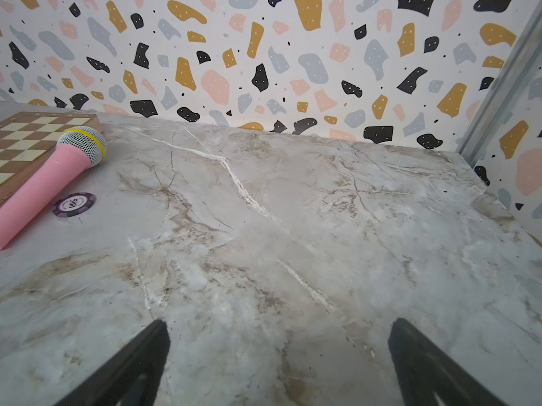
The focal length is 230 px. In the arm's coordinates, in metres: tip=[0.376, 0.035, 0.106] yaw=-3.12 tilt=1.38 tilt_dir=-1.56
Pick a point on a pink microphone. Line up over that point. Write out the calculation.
Pink microphone: at (80, 151)
Where the gripper would land: (272, 399)
Offset right in the image ≈ -0.256 m
Offset up in the image ≈ 0.219 m
Image right, in the arm's axes = (cos(yaw), sin(yaw)) = (cos(-3.12), sin(-3.12)) = (-1.000, -0.022)
Image up, in the arm's axes = (-sin(yaw), cos(yaw)) = (0.022, -1.000)
Move = offset right × image right + offset up × image up = -0.256 × (-1.000, -0.022) + 0.219 × (0.022, -1.000) = (0.261, -0.213) m
New position = tip + move = (0.376, 0.035) + (0.261, -0.213) = (0.637, -0.178) m
Length of the move = √(0.261² + (-0.213)²) = 0.337 m
Already lined up (within 0.02 m)? 0.337 ≥ 0.02, so no
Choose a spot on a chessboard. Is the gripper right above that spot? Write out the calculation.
Chessboard: at (17, 150)
Where the gripper would land: (272, 399)
Offset right in the image ≈ -0.336 m
Offset up in the image ≈ 0.218 m
Image right, in the arm's axes = (cos(yaw), sin(yaw)) = (cos(-3.12), sin(-3.12)) = (-1.000, -0.022)
Image up, in the arm's axes = (-sin(yaw), cos(yaw)) = (0.022, -1.000)
Move = offset right × image right + offset up × image up = -0.336 × (-1.000, -0.022) + 0.218 × (0.022, -1.000) = (0.341, -0.211) m
New position = tip + move = (0.376, 0.035) + (0.341, -0.211) = (0.717, -0.176) m
Length of the move = √(0.341² + (-0.211)²) = 0.401 m
Lined up (within 0.02 m)? 0.401 ≥ 0.02, so no
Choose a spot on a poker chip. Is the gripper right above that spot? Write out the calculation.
Poker chip: at (75, 203)
Where the gripper would land: (272, 399)
Offset right in the image ≈ -0.238 m
Offset up in the image ≈ 0.162 m
Image right, in the arm's axes = (cos(yaw), sin(yaw)) = (cos(-3.12), sin(-3.12)) = (-1.000, -0.022)
Image up, in the arm's axes = (-sin(yaw), cos(yaw)) = (0.022, -1.000)
Move = offset right × image right + offset up × image up = -0.238 × (-1.000, -0.022) + 0.162 × (0.022, -1.000) = (0.242, -0.157) m
New position = tip + move = (0.376, 0.035) + (0.242, -0.157) = (0.618, -0.122) m
Length of the move = √(0.242² + (-0.157)²) = 0.288 m
Lined up (within 0.02 m)? 0.288 ≥ 0.02, so no
